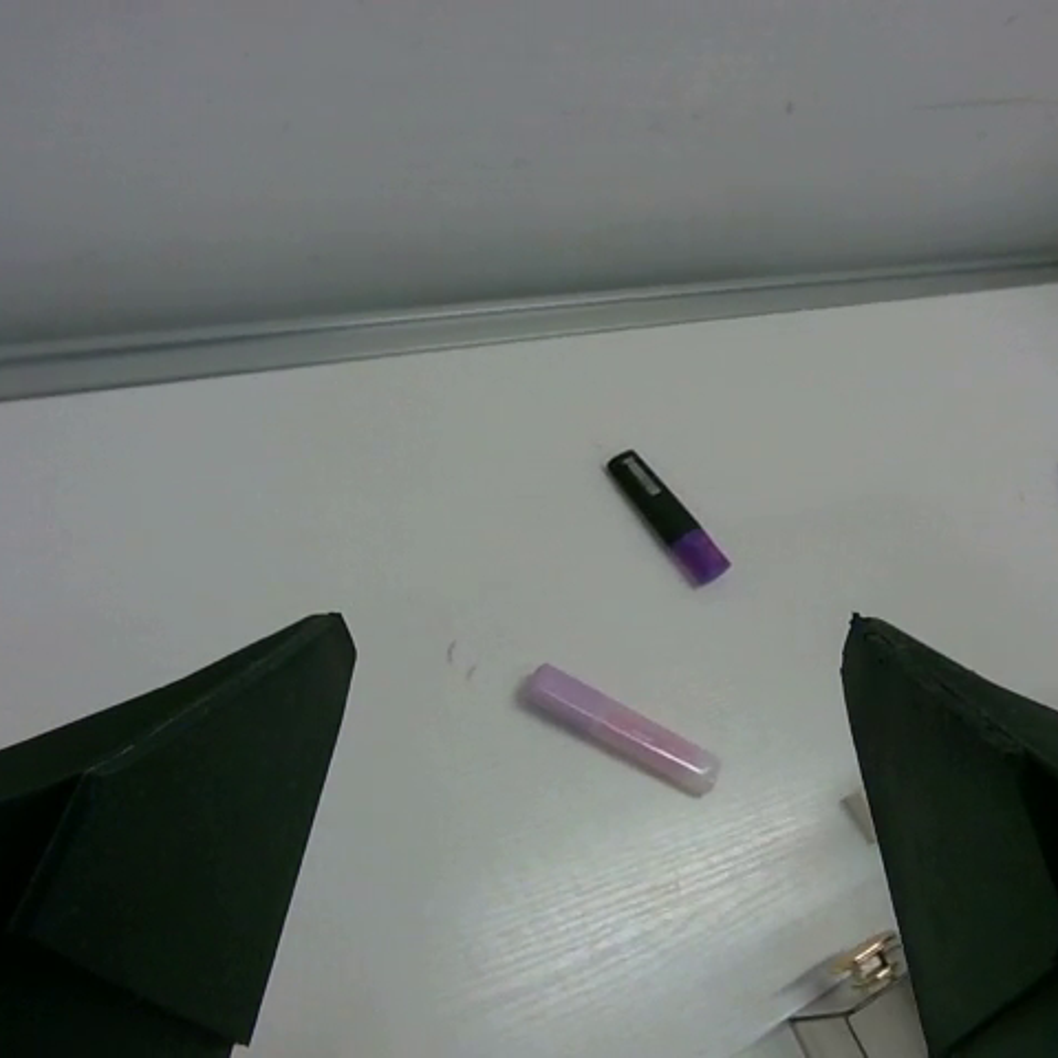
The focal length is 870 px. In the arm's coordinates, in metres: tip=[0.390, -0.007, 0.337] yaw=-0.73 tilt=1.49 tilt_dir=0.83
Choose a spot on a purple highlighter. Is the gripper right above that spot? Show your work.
Purple highlighter: pixel (666, 516)
Where the gripper would land: (456, 960)
Gap right in the picture ≈ 0.106 m
Gap up in the picture ≈ 0.264 m
Picture right, in the arm's axes = (cos(yaw), sin(yaw)) = (cos(-0.73), sin(-0.73)) = (0.745, -0.667)
Picture up, in the arm's axes = (-sin(yaw), cos(yaw)) = (0.667, 0.745)
Move = gap right * picture right + gap up * picture up = 0.106 * (0.745, -0.667) + 0.264 * (0.667, 0.745) = (0.255, 0.126) m
New position = tip + move = (0.390, -0.007) + (0.255, 0.126) = (0.645, 0.119) m
Distance to move = sqrt(0.255^2 + 0.126^2) = 0.284 m
Lined up (within 0.02 m)? 0.284 >= 0.02, so no
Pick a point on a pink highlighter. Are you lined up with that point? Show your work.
Pink highlighter: pixel (571, 704)
Where the gripper would land: (456, 960)
Gap right in the picture ≈ 0.049 m
Gap up in the picture ≈ 0.128 m
Picture right, in the arm's axes = (cos(yaw), sin(yaw)) = (cos(-0.73), sin(-0.73)) = (0.745, -0.667)
Picture up, in the arm's axes = (-sin(yaw), cos(yaw)) = (0.667, 0.745)
Move = gap right * picture right + gap up * picture up = 0.049 * (0.745, -0.667) + 0.128 * (0.667, 0.745) = (0.122, 0.063) m
New position = tip + move = (0.390, -0.007) + (0.122, 0.063) = (0.512, 0.056) m
Distance to move = sqrt(0.122^2 + 0.063^2) = 0.137 m
Lined up (within 0.02 m)? 0.137 >= 0.02, so no
